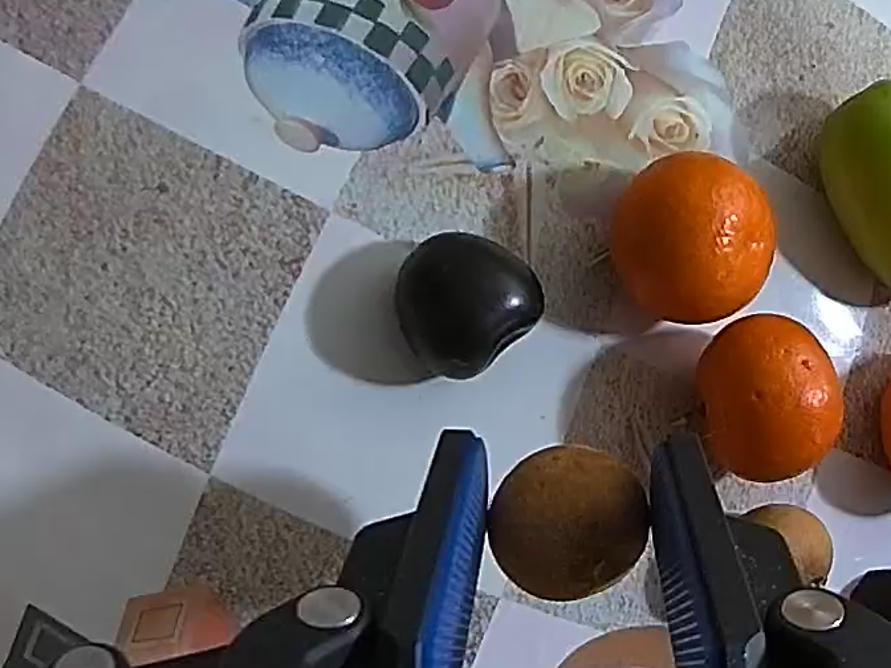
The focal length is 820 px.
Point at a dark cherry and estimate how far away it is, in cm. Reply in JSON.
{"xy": [467, 297], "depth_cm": 15.3}
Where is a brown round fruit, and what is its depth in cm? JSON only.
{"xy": [570, 512], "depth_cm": 11.9}
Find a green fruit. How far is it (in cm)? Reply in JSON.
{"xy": [887, 153], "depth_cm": 18.1}
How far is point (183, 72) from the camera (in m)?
0.164
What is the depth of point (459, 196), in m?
0.178
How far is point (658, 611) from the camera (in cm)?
17.1
